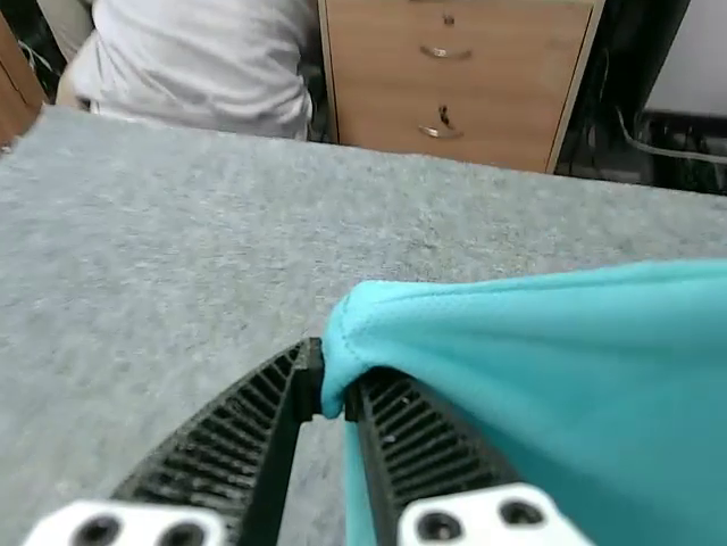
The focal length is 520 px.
range to the spot at pixel [711, 52] = 1.120 metres
spatial distance the spot at pixel [297, 279] to the spot at pixel [528, 18] = 0.737 metres
the spot at pixel [528, 18] or the spot at pixel [297, 279] farther away = the spot at pixel [528, 18]
